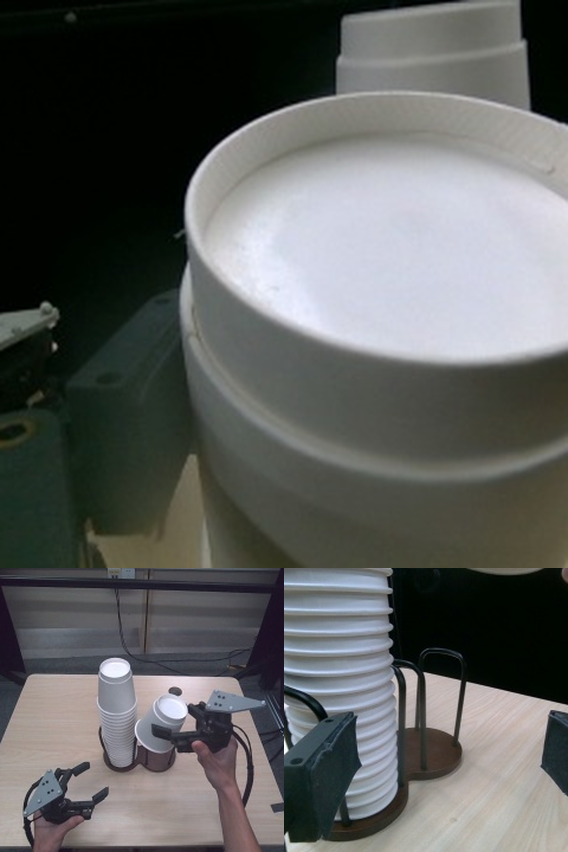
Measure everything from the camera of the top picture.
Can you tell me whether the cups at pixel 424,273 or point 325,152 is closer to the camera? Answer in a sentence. It's the cups at pixel 424,273.
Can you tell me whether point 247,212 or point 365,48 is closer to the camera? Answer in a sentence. It's point 247,212.
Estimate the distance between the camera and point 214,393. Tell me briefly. Roughly 6.7 cm.
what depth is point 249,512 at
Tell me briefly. Estimated at 7.2 cm.
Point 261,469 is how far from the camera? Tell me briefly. Close to 6.6 cm.
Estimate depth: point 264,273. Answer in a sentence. That's 7.4 cm.
